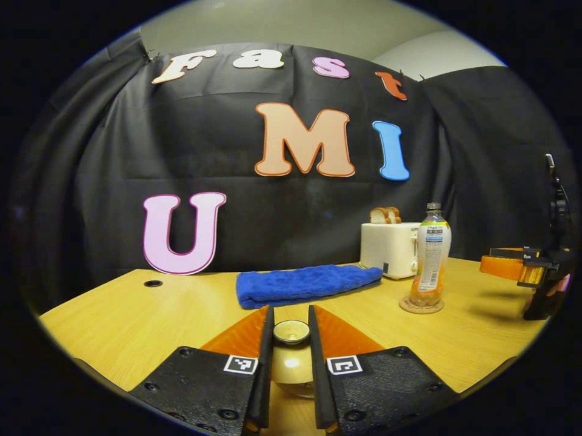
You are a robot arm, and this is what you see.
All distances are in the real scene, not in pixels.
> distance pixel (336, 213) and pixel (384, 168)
29.4 centimeters.
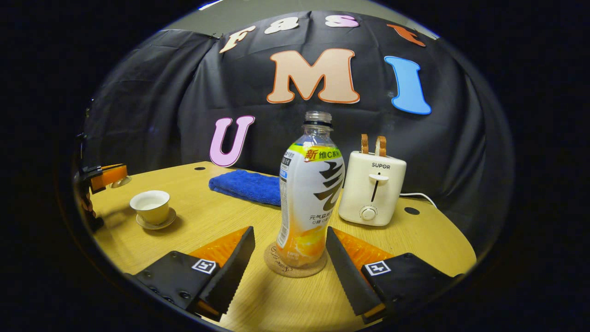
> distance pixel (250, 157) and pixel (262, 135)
15.1 centimeters.
